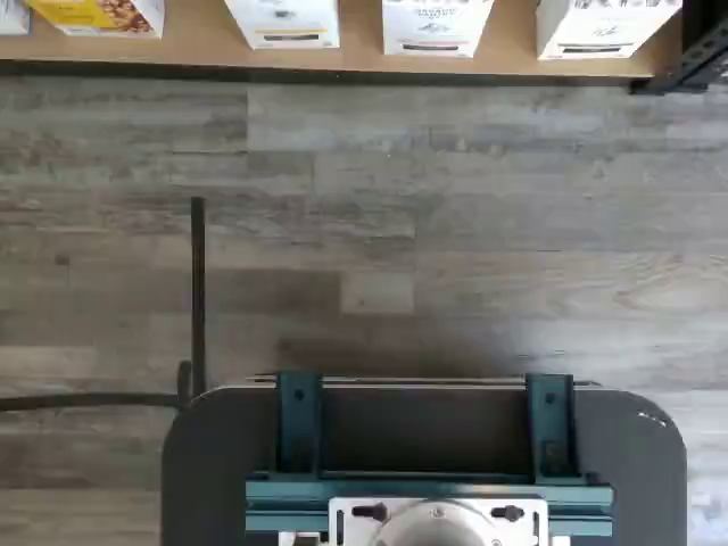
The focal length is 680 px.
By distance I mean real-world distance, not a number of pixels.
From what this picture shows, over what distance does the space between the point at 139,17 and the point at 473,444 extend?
2.129 ft

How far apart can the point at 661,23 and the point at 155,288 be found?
2.435 ft

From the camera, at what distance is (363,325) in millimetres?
991

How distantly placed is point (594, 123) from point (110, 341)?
30.12 inches

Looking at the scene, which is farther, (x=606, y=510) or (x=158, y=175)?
(x=158, y=175)

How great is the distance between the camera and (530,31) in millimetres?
916

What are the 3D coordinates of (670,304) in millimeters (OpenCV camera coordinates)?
(423, 27, 985)

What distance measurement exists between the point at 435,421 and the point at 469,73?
49.9 centimetres

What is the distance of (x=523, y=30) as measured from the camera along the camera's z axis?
91.6cm

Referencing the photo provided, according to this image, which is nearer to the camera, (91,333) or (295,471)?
(295,471)

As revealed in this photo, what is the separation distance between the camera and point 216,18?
36.52 inches

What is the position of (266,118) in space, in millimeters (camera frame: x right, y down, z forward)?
(-155, -242, 999)

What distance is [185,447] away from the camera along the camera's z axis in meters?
0.65

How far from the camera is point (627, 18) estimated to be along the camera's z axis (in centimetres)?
76.7

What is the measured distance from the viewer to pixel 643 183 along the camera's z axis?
38.83 inches

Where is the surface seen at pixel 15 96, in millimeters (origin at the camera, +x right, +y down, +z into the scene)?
(-523, -276, 1008)

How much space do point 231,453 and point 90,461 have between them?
1.494 ft

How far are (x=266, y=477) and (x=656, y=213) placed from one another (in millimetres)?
684

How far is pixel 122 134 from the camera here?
39.47 inches

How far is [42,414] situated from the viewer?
3.292ft
